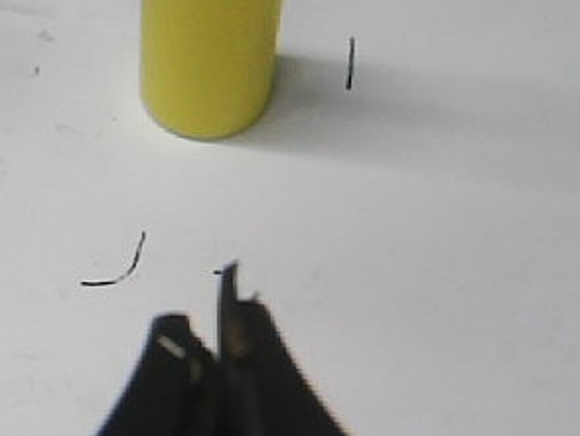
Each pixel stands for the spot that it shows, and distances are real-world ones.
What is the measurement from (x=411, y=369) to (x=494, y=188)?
10.5 cm

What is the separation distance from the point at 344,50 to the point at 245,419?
42.5 cm

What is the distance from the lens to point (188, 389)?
9.4 centimetres

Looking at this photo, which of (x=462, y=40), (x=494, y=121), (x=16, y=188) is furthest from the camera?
(x=462, y=40)

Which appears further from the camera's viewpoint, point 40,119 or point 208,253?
point 40,119

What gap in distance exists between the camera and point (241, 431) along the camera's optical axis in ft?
0.289

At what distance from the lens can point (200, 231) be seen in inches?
16.58

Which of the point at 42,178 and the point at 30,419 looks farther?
the point at 42,178

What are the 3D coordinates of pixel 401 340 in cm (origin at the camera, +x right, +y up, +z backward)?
(4.4, -4.8, -40.3)

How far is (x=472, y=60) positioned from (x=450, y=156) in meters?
0.069

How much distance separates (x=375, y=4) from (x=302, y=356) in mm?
217

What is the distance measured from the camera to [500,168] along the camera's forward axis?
1.522ft

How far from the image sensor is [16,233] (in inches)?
16.12

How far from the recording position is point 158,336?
0.339ft

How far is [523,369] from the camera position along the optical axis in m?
0.401

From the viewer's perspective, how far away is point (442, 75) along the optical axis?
497 millimetres

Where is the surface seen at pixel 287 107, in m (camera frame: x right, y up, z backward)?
(-0.001, 0.054, -0.471)

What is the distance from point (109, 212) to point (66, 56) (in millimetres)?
100

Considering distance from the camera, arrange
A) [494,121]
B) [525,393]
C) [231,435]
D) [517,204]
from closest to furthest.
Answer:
[231,435], [525,393], [517,204], [494,121]

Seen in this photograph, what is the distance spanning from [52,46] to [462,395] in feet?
0.838

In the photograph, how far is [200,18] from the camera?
1.282 feet

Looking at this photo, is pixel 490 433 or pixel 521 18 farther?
pixel 521 18

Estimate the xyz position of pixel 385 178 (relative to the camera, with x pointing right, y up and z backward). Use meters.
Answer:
(0.044, 0.018, -0.452)
